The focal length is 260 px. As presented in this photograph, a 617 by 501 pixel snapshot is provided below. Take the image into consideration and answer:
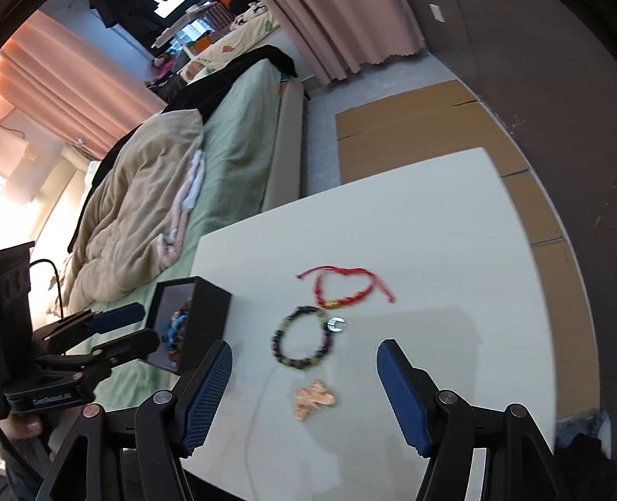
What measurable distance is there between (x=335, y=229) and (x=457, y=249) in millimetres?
132

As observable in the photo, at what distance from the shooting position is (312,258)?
288 millimetres

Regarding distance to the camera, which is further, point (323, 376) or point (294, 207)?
point (294, 207)

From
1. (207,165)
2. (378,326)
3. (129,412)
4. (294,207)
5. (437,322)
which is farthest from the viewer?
(207,165)

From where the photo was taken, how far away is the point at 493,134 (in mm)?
720

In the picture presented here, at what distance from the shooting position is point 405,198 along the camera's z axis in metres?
0.26

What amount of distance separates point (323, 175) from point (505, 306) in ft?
3.15

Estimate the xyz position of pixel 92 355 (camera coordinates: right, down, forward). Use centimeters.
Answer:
(-14.3, 6.5, 12.0)

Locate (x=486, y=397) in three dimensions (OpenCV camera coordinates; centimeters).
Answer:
(13.2, 10.3, 13.7)

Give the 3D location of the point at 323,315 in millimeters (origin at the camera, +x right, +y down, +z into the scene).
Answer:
(15, 62, 247)

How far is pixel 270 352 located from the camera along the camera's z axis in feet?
0.84

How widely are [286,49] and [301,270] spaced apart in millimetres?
1536

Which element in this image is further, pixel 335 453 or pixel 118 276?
pixel 118 276

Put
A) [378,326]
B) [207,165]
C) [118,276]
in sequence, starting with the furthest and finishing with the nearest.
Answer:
[207,165]
[118,276]
[378,326]

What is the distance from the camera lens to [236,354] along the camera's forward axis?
27.8 centimetres

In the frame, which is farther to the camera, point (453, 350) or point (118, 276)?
point (118, 276)

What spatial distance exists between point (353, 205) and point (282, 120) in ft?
2.69

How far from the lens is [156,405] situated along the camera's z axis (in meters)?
0.06

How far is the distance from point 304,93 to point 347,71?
0.31 meters

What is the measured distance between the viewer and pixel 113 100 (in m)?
1.34

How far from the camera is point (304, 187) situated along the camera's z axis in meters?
1.07

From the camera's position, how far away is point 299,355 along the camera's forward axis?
0.782 feet

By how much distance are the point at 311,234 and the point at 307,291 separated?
69 mm
